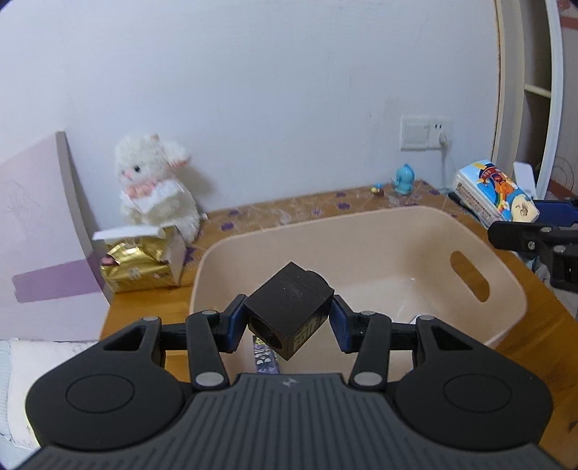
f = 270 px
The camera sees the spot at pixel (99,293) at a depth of 523 millimeters.
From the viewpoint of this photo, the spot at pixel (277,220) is 555 millimeters away.
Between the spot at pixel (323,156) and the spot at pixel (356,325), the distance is 539 millimeters.
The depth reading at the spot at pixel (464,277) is 292 millimeters.
